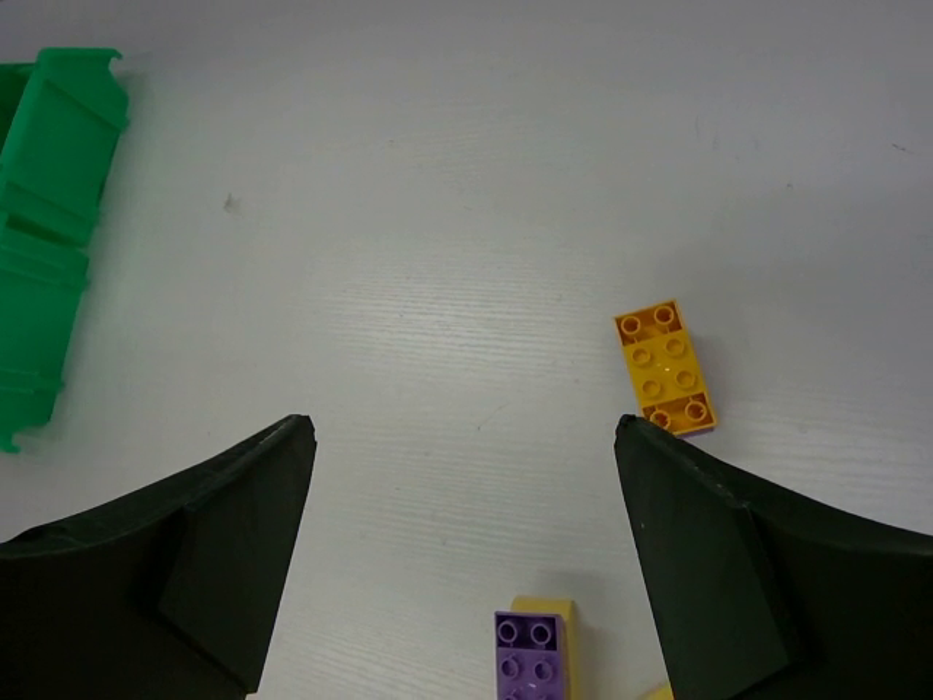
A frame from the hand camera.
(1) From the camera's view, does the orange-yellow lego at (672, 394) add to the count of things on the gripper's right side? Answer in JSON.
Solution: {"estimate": "yes"}
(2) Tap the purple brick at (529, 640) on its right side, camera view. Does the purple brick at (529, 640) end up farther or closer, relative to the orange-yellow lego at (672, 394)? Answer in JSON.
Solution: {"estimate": "farther"}
